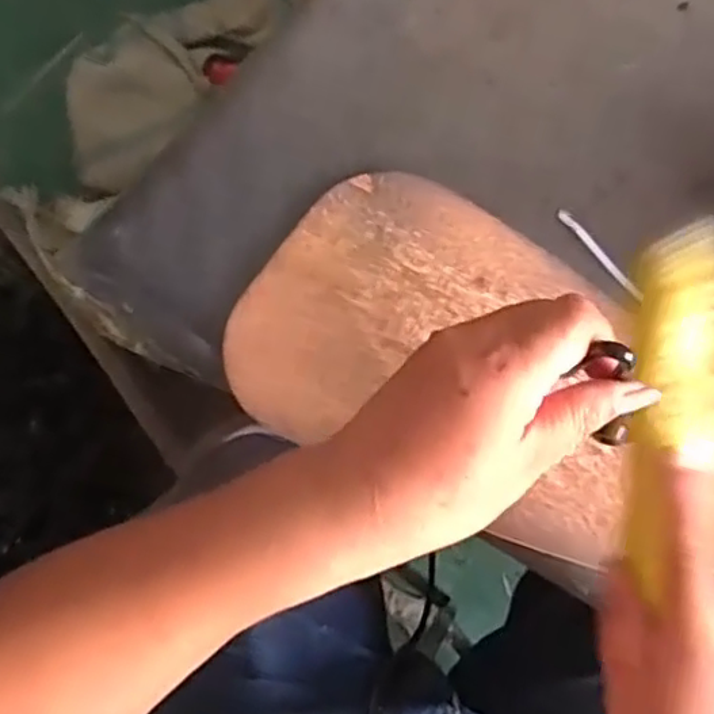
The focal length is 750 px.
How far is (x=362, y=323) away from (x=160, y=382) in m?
0.36

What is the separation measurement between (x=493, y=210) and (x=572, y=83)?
13.6 centimetres

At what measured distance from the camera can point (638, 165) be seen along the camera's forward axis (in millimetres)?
556

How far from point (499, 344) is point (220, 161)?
0.34 metres

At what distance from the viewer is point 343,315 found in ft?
1.70

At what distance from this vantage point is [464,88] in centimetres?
58.8

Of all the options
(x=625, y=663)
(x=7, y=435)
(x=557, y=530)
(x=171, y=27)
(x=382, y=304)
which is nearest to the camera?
(x=625, y=663)

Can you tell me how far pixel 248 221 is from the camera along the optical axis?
55.4 cm

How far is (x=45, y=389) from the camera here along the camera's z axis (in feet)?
3.46

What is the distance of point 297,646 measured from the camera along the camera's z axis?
1.841 feet

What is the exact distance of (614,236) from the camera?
0.54 meters

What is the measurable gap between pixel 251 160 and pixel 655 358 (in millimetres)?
320

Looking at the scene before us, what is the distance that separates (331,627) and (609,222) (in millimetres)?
363

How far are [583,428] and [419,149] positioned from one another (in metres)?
0.33

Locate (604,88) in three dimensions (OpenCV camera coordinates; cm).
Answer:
(20.0, -21.6, 58.1)

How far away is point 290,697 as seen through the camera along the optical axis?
0.53 meters

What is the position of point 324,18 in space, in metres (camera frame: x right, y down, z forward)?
(-0.026, -0.276, 0.594)

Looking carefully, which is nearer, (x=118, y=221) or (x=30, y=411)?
(x=118, y=221)

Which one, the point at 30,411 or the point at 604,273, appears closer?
the point at 604,273

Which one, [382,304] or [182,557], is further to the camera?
[382,304]

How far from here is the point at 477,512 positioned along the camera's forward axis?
296 mm

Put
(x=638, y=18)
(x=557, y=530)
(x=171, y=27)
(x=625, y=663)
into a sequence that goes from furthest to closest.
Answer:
1. (x=171, y=27)
2. (x=638, y=18)
3. (x=557, y=530)
4. (x=625, y=663)

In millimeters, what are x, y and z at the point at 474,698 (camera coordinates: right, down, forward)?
(91, 259, 593)
